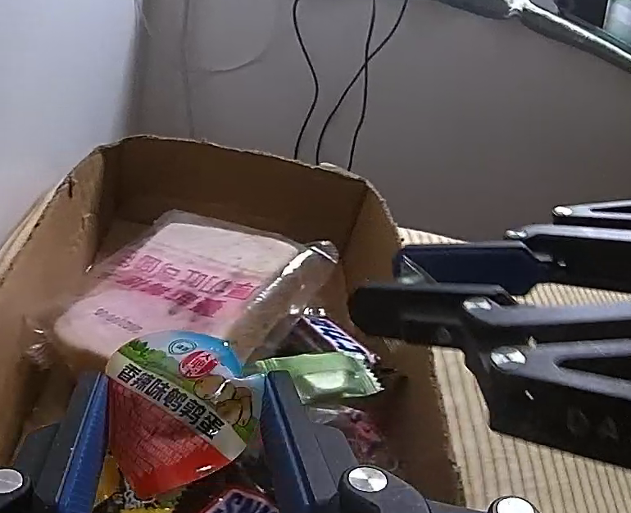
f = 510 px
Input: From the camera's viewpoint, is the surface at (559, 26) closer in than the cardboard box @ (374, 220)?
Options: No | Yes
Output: No
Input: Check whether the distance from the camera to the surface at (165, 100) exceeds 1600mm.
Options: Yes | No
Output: No
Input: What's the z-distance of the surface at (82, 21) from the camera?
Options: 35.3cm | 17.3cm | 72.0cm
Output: 35.3cm
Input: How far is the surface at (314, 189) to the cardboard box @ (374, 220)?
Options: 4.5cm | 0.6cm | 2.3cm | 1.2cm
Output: 4.5cm
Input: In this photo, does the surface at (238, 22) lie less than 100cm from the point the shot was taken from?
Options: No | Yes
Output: Yes
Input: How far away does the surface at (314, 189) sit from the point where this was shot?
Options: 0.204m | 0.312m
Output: 0.312m
